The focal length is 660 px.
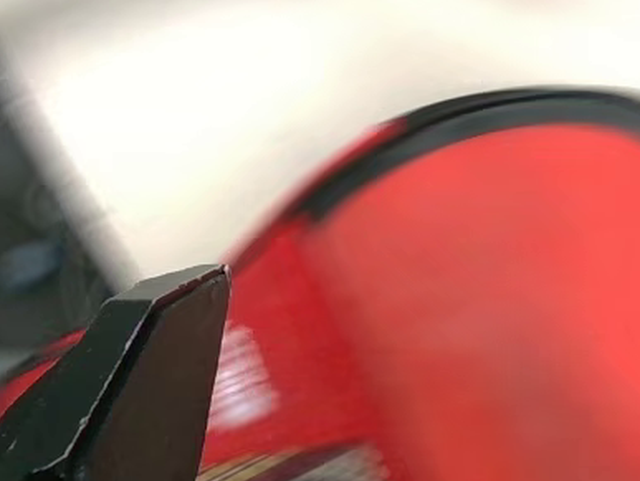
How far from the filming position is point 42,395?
68 millimetres

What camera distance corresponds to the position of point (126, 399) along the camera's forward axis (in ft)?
0.228

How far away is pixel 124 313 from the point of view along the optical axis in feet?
0.259

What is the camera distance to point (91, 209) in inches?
11.27

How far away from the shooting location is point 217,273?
102 mm

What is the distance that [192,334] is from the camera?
0.292 ft

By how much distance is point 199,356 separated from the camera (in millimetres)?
92
